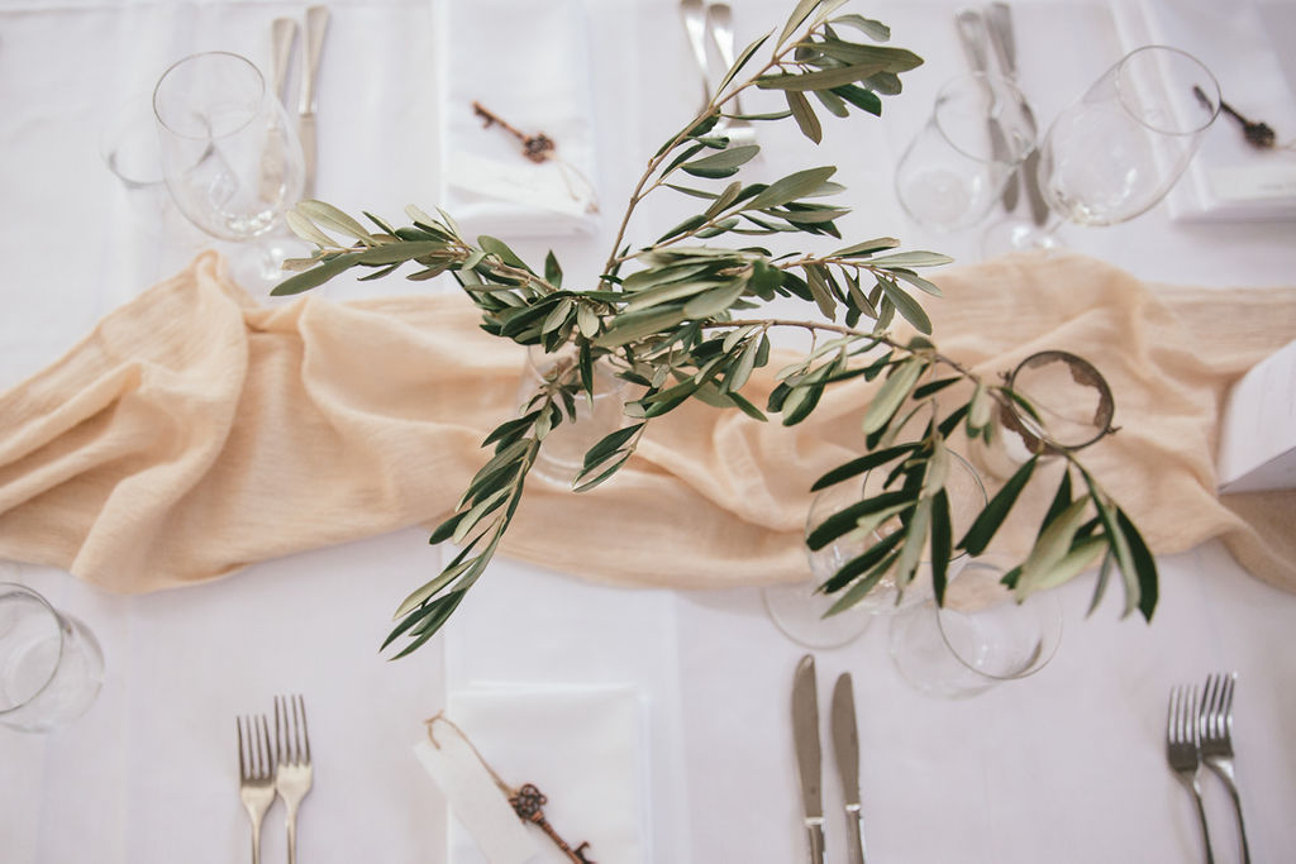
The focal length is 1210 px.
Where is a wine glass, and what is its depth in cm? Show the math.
Position in the image: (1119, 144)
Endpoints: (986, 253), (1201, 63)
Size in pixels = √((1201 − 986)² + (253 − 63)²) = 287 px
Real size ≈ 18.4 cm
Distance from the camera = focal length × real size / size in pixels = 1210 × 18.4 / 287 = 77.6 cm
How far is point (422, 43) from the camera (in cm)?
87.6
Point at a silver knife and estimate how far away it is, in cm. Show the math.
Position in the image: (982, 63)
Endpoints: (967, 9), (1014, 206)
Size in pixels = √((1014 − 967)² + (206 − 9)²) = 203 px
Real size ≈ 14.8 cm
Distance from the camera = focal length × real size / size in pixels = 1210 × 14.8 / 203 = 88.2 cm
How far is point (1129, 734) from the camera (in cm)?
72.1
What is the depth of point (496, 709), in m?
0.688
